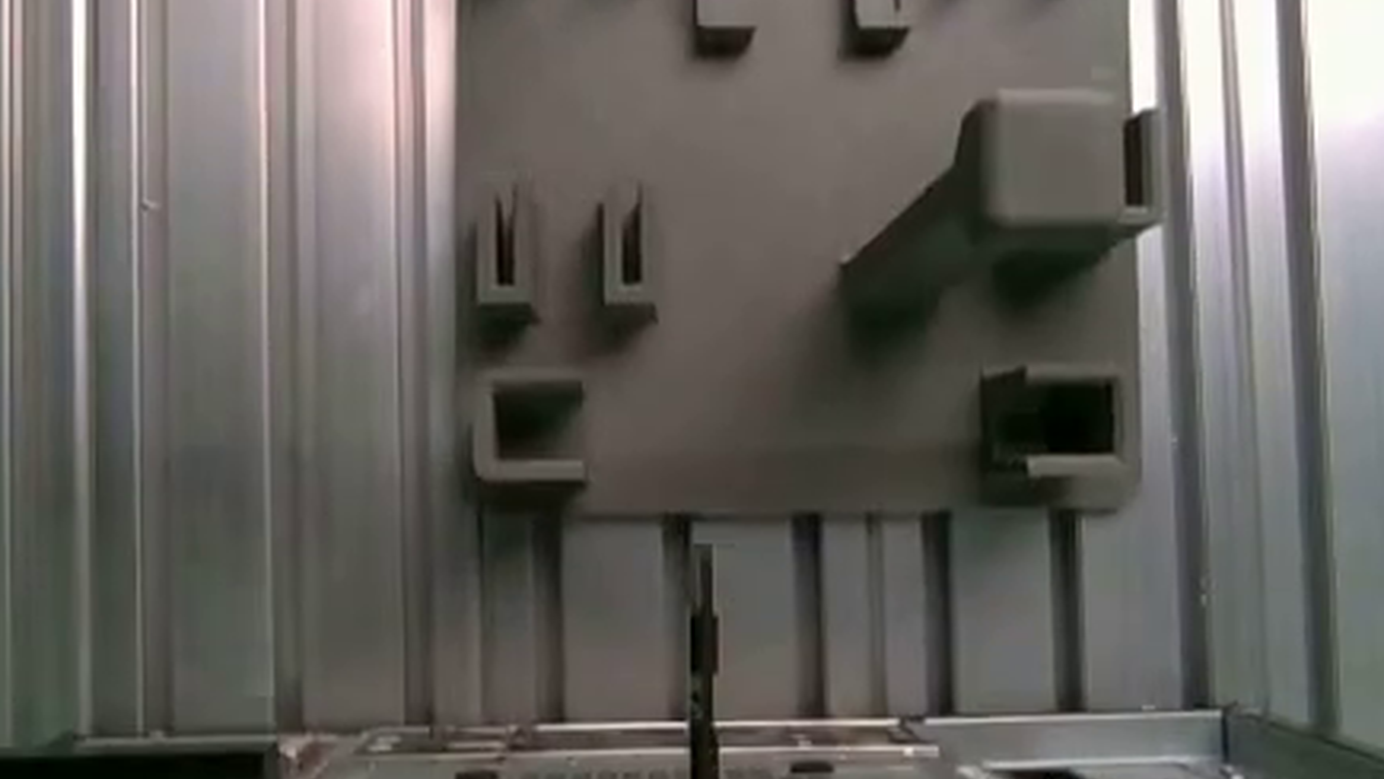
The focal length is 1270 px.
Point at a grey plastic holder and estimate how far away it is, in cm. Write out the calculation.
Location: (755, 297)
Edges: (460, 160), (1151, 146)
Span in the image = √((1151 − 460)² + (160 − 146)²) = 691 px
Real span ≈ 20.0 cm
Distance = focal length × real span ÷ span in the image = 1270 × 20.0 ÷ 691 = 36.8 cm
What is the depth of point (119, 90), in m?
0.387
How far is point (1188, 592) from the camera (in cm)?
38.8
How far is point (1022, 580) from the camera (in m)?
0.387
